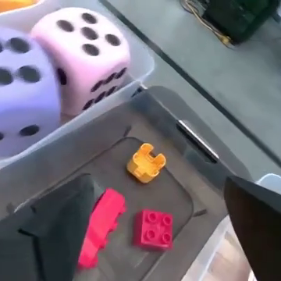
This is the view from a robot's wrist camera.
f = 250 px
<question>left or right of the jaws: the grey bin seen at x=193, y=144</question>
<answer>right</answer>
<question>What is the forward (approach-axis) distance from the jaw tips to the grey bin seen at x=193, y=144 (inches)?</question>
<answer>6.1</answer>
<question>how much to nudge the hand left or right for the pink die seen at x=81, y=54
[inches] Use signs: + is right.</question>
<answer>-2.3</answer>
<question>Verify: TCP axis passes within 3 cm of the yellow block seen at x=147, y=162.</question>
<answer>no</answer>
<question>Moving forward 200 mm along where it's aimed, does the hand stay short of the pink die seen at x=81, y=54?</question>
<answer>no</answer>
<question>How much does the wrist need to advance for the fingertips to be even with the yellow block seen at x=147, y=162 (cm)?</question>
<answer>15.0</answer>
